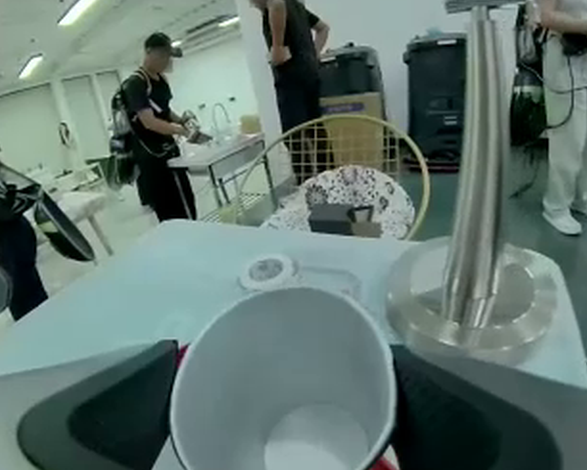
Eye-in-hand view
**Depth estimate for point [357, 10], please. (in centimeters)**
220.2

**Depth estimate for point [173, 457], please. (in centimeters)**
17.0

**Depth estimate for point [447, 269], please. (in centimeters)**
22.7

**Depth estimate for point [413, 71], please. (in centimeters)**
180.9

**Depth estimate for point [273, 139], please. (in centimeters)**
245.1

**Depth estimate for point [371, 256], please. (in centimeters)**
32.6

